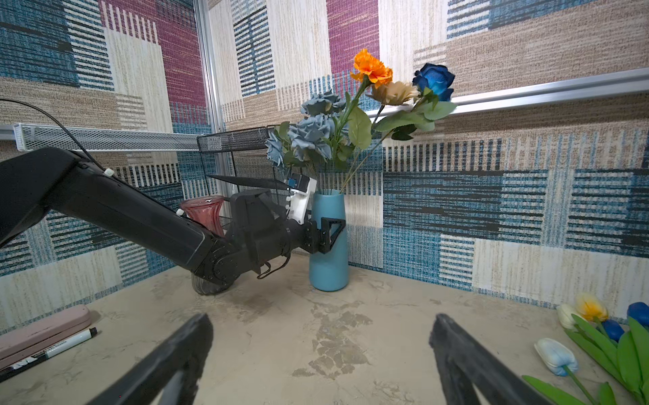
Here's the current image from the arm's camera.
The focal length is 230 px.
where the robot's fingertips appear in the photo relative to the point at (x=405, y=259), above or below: below
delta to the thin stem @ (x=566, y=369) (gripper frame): 33.4 centimeters to the right / 24.2 centimeters down / 11.4 centimeters forward
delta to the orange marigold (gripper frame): 8.4 centimeters to the right / 10.4 centimeters up / 36.8 centimeters forward
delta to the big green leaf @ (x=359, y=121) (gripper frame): 8.0 centimeters to the right / 1.5 centimeters up / 39.6 centimeters forward
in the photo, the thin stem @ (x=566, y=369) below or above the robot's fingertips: below
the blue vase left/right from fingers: 2.1 centimeters to the right
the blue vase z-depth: 52.1 centimeters
